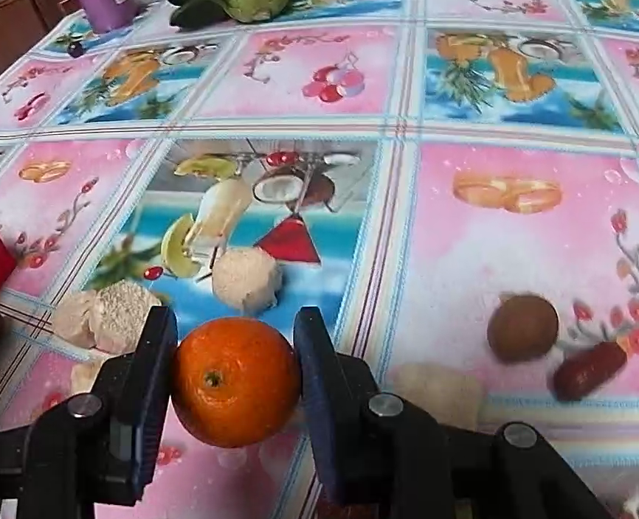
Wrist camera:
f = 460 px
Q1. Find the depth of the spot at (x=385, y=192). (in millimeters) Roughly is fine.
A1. 208

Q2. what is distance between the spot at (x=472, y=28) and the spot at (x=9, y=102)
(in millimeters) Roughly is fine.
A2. 438

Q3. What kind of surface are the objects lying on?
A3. They are lying on a table covered with a colorful cloth printed with pink and blue squares of pictures.

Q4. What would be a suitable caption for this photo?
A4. A black gripper closes around a small orange citrus fruit above a brightly patterned tablecloth.

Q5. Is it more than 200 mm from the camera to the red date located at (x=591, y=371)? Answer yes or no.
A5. No

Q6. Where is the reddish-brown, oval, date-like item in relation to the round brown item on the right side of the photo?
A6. It is next to the round brown item, just below and to the right of it in the view.

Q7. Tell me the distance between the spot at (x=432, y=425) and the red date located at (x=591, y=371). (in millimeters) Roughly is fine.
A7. 87

